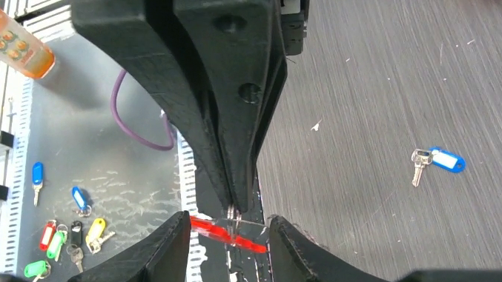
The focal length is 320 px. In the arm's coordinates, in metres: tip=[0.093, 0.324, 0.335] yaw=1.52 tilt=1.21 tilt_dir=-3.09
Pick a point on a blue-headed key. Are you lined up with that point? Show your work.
Blue-headed key: at (436, 160)
Spot straight below the gripper: (293, 264)
Gap right in the picture ≈ 0.197 m
Gap up in the picture ≈ 0.129 m
Picture right, in the arm's axes = (cos(yaw), sin(yaw)) = (cos(1.52), sin(1.52)) = (0.051, 0.999)
Picture up, in the arm's axes = (-sin(yaw), cos(yaw)) = (-0.999, 0.051)
Move = gap right × picture right + gap up × picture up = 0.197 × (0.051, 0.999) + 0.129 × (-0.999, 0.051) = (-0.119, 0.203) m
Goal = tip + move = (0.093, 0.324) + (-0.119, 0.203) = (-0.026, 0.527) m
Distance to move = √((-0.119)² + 0.203²) = 0.235 m
Lined up (within 0.02 m)? 0.235 ≥ 0.02, so no
